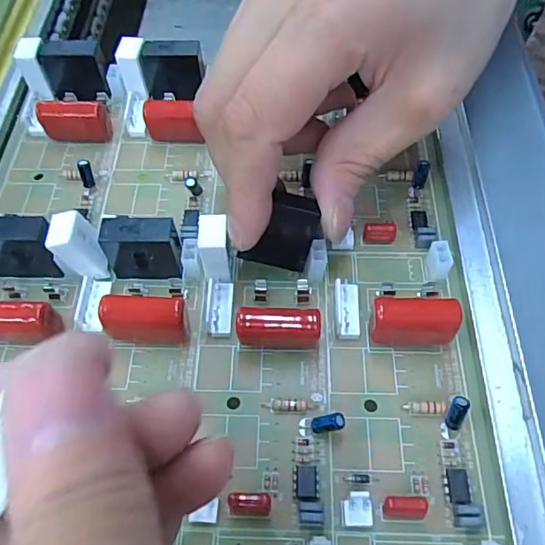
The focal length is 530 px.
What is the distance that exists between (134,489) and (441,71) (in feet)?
0.447

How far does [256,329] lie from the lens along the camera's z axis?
0.544 ft

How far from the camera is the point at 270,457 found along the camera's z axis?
161 millimetres

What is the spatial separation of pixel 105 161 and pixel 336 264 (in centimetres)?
11.0

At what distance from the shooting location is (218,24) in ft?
1.471

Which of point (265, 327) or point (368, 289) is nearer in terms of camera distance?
point (265, 327)

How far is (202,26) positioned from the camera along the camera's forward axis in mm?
447

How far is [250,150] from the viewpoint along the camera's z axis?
0.147 m

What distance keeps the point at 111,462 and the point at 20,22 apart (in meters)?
0.262

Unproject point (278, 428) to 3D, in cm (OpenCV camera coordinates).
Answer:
(0.2, 4.9, 16.6)

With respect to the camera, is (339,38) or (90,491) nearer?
(90,491)

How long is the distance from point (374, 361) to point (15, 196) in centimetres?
15.8

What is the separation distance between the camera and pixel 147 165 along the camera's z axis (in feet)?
0.738

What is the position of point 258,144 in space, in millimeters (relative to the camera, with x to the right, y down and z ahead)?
(-4, -35, 146)

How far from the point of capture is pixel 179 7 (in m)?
0.461

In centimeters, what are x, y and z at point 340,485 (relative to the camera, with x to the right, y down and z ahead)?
(2.0, 6.3, 15.7)

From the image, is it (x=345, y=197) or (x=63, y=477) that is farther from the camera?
(x=345, y=197)

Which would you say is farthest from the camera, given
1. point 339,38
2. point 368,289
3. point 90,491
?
point 368,289

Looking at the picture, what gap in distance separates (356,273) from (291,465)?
0.072m

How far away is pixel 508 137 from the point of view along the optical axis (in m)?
0.208

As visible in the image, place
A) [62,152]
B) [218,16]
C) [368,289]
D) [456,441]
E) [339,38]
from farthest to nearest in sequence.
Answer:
[218,16]
[62,152]
[368,289]
[456,441]
[339,38]

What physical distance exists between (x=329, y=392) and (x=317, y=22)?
0.109 metres

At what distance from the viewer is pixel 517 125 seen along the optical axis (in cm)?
20.9
